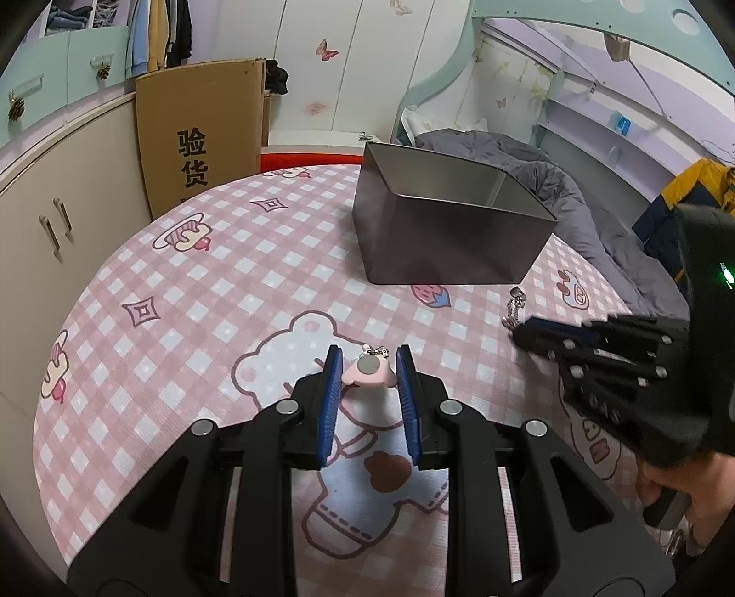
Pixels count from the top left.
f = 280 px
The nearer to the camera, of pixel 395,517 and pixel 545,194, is pixel 395,517.
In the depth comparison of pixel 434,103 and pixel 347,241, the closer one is pixel 347,241.
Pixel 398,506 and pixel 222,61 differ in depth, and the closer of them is pixel 398,506.
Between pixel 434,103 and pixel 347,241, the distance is 171 centimeters.
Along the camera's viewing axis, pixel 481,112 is 157 centimeters out.
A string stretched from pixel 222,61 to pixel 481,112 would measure 164 centimeters.
